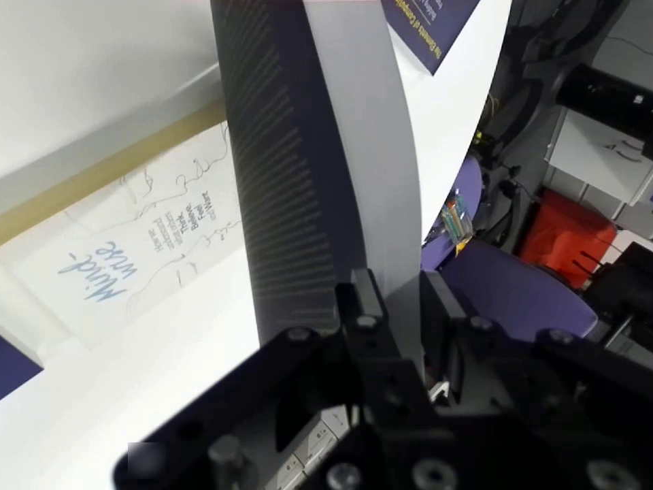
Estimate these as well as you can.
Question: Of the two, the surface at (46, 213) and the surface at (227, 144), which one is farther back? Answer in a sentence.
Answer: In terms of distance to the camera, between the surface at (46, 213) and the surface at (227, 144) the larger belongs to the surface at (227, 144).

Question: Give the depth of the surface at (466, 89) relative to the camera. I need it in inches. Answer in a sentence.
Answer: The z-distance from the camera to the surface at (466, 89) is 26.0 inches.

Question: Estimate, in the real 3D scene, the distance from the surface at (352, 290) to the surface at (112, 182). I need it in inches. Answer in a sentence.
Answer: distance from the surface at (352, 290) to the surface at (112, 182) is roughly 9.5 inches

Question: Distance of the surface at (352, 290) from the lens (inches)? Answer in a sentence.
Answer: Along the camera's viewing axis, the surface at (352, 290) is 5.7 inches out.

